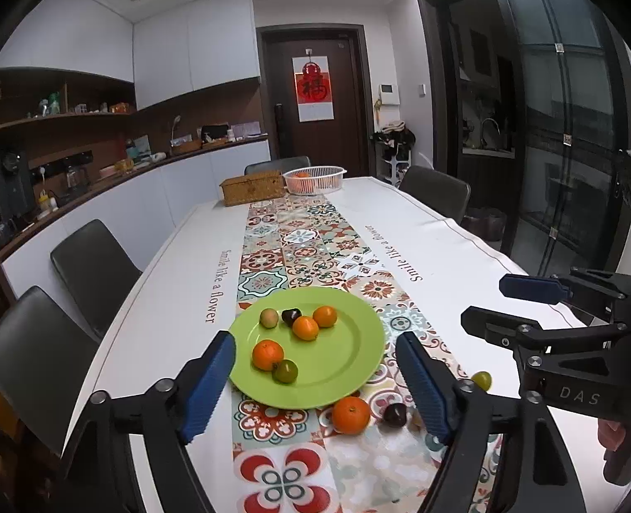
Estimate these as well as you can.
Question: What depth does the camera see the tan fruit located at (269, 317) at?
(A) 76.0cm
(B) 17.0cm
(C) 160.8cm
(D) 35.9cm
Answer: D

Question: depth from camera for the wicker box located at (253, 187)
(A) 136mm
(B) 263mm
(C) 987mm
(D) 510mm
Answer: C

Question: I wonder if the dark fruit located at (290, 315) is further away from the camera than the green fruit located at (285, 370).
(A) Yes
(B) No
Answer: A

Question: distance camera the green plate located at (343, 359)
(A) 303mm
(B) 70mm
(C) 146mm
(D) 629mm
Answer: A

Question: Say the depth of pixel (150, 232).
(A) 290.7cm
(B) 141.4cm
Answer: B

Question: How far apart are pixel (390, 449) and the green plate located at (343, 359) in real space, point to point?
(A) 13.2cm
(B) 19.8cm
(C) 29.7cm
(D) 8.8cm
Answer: A

